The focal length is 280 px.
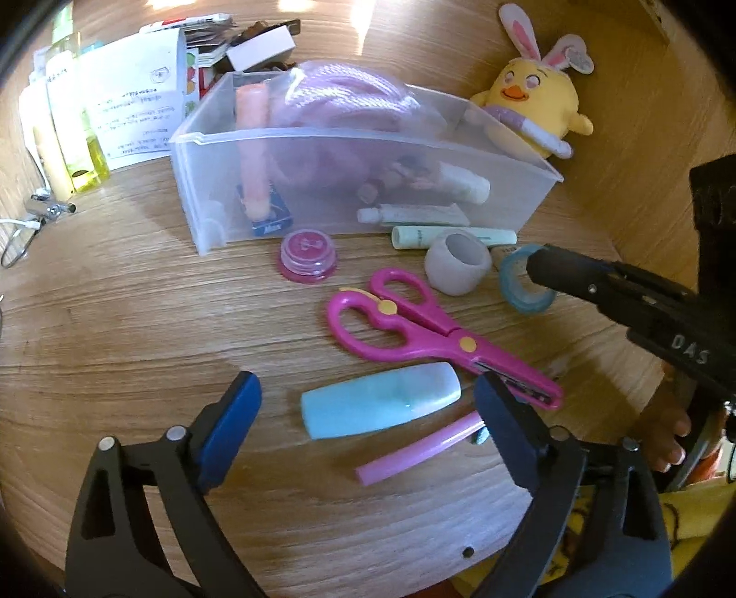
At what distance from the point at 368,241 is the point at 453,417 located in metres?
0.12

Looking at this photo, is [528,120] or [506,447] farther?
[528,120]

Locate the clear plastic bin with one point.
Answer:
[323,138]

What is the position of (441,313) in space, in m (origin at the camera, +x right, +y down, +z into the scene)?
(0.039, 0.008, 0.146)

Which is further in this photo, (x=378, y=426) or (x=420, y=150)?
(x=420, y=150)

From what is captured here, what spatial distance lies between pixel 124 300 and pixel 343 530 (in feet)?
0.55

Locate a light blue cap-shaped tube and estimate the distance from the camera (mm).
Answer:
(378,404), 111 mm

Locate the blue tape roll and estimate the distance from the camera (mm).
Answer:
(517, 287), 149 mm

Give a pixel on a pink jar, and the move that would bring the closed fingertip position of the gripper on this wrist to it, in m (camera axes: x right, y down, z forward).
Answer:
(306, 254), offset (-0.033, -0.058, 0.019)

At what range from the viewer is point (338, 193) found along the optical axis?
0.486ft

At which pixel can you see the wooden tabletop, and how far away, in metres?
(137, 322), 0.117 metres

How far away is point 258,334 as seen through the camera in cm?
13.2

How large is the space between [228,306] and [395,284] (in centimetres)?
9.5

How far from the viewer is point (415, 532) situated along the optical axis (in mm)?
91

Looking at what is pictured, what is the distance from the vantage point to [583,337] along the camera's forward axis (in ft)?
0.58

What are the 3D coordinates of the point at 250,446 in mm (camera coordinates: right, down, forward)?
(-50, 63, 101)

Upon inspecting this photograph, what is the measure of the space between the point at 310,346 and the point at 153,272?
0.11 meters

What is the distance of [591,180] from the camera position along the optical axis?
309 millimetres

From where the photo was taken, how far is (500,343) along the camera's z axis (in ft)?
0.52

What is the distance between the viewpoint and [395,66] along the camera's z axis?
311 millimetres

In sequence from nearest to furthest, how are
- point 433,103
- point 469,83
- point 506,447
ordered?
1. point 506,447
2. point 433,103
3. point 469,83

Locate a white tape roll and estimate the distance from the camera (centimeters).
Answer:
(458, 266), 15.4 centimeters

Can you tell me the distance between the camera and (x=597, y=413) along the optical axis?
0.458 ft
